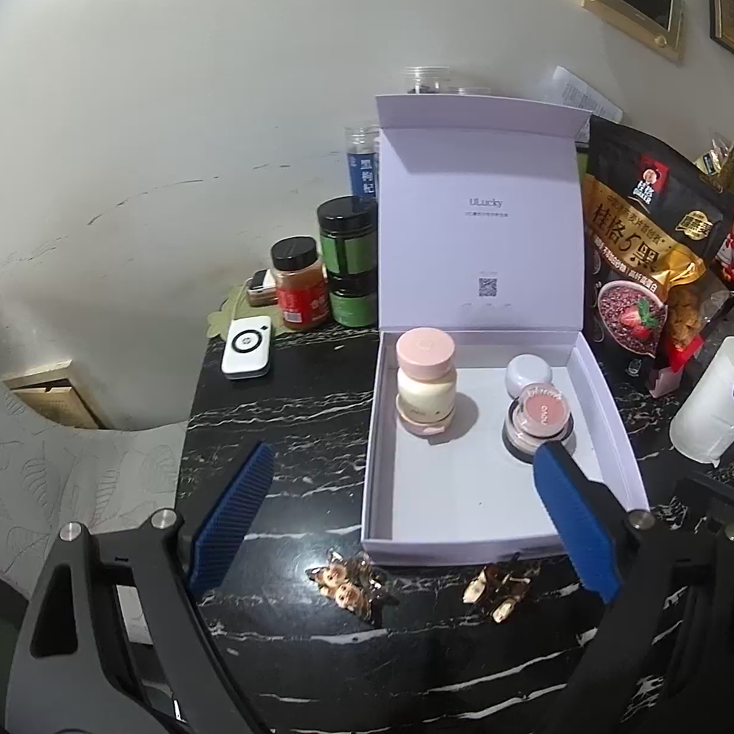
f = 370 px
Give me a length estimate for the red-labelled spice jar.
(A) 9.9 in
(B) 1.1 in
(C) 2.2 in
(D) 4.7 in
D

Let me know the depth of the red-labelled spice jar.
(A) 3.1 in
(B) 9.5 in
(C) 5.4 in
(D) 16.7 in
D

